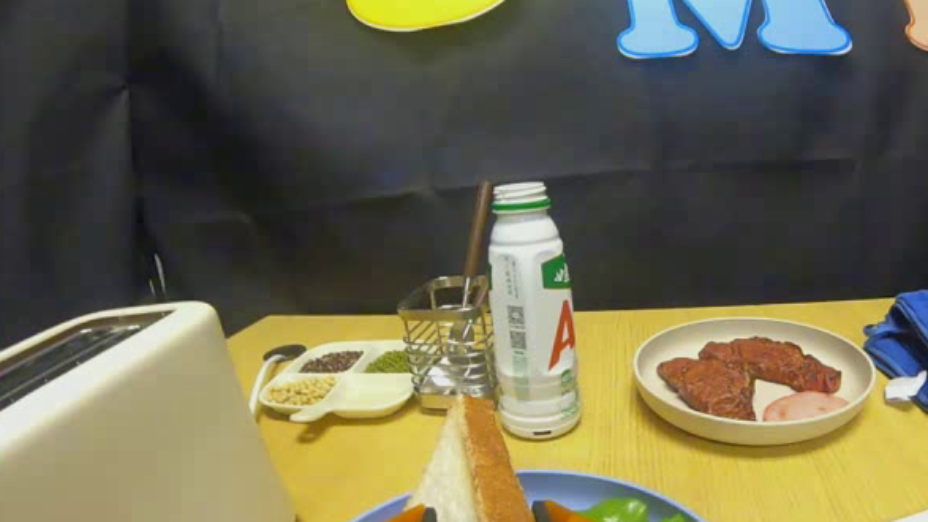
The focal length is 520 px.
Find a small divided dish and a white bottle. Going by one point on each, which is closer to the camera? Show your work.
Small divided dish: pixel (348, 375), depth: about 51.5 cm
White bottle: pixel (533, 309), depth: about 36.8 cm
Depths: 36.8 < 51.5
Closer to the camera: white bottle
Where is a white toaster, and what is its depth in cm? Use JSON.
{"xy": [82, 475], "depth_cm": 13.6}
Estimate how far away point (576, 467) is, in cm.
35.8
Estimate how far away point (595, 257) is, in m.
0.703
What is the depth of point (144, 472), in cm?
17.0
